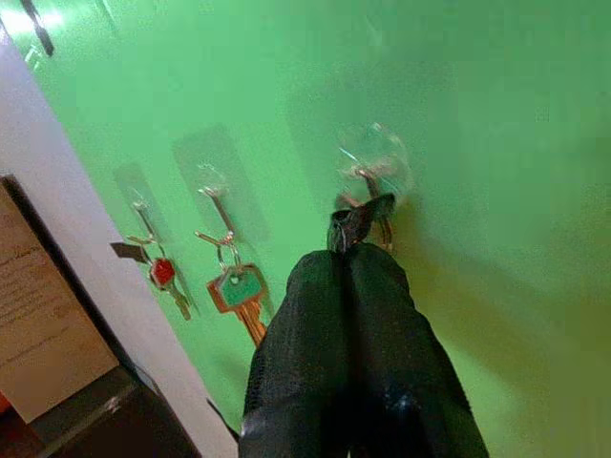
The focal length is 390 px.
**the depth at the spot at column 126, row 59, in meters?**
0.17 meters

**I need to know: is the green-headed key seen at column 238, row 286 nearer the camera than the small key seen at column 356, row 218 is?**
No

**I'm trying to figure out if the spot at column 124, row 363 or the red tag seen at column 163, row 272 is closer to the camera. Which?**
The red tag seen at column 163, row 272

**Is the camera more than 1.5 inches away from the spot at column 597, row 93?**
Yes

